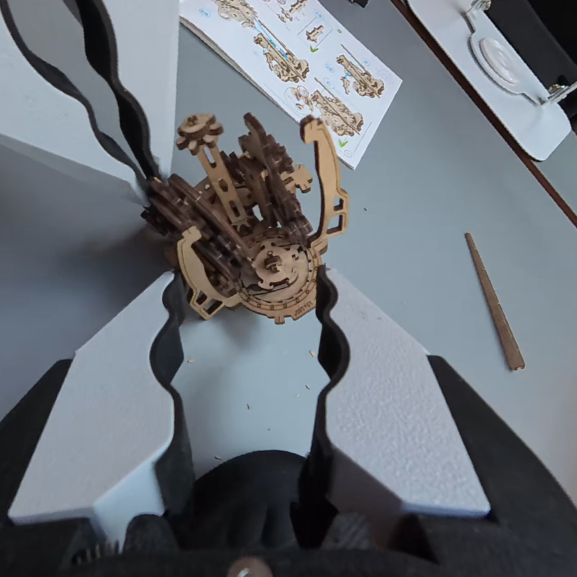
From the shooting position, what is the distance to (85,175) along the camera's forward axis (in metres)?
0.115

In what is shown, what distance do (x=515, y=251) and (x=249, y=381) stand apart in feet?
0.887

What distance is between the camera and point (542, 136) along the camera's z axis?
466 mm

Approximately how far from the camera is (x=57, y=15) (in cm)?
20.7

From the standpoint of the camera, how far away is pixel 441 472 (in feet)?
0.225

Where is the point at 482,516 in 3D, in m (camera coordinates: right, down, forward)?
(0.029, 0.035, 0.063)

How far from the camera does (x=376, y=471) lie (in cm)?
6.7

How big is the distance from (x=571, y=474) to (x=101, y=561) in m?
0.311

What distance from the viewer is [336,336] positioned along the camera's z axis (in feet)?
0.330

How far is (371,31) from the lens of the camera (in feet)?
1.230

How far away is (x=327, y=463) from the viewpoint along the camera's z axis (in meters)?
0.071

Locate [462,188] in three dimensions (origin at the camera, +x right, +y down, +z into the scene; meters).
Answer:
(0.140, -0.080, 0.346)

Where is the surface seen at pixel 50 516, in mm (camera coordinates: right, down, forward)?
(-37, 35, 57)

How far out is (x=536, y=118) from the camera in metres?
0.479
